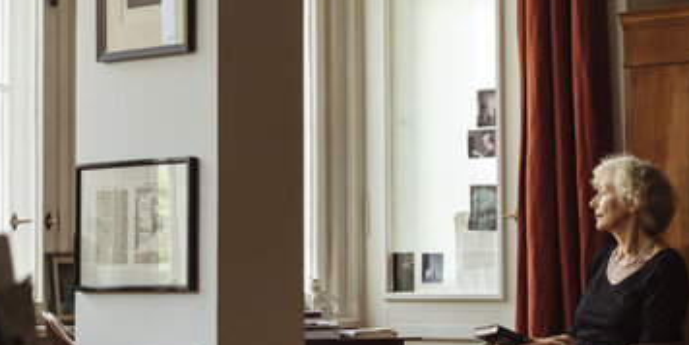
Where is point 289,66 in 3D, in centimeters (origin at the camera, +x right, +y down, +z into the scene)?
(-14, -27, 416)

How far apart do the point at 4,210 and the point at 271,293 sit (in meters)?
1.93

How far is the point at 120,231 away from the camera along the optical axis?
417cm

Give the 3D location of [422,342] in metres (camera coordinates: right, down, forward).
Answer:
(0.32, 0.70, 6.49)

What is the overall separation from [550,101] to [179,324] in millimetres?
2487

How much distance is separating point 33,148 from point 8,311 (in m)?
3.58

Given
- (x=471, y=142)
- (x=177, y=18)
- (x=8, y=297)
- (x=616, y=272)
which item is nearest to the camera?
(x=8, y=297)

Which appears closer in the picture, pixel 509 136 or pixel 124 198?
pixel 124 198

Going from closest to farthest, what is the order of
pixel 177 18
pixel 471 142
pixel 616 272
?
pixel 177 18 → pixel 616 272 → pixel 471 142

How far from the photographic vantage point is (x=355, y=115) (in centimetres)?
673

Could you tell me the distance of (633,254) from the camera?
5.46m

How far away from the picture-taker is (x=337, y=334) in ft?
16.0

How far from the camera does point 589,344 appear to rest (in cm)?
538

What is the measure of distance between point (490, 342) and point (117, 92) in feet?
5.49

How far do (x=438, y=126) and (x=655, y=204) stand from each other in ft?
4.52

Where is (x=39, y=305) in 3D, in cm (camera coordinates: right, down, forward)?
(-110, 48, 570)

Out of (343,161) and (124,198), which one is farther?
(343,161)

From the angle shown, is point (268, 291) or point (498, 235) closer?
point (268, 291)

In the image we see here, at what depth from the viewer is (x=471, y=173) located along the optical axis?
21.3ft

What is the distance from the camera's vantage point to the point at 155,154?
4.10 meters

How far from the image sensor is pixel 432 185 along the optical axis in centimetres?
661

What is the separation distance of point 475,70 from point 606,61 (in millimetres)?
669

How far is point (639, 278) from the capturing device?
5331mm
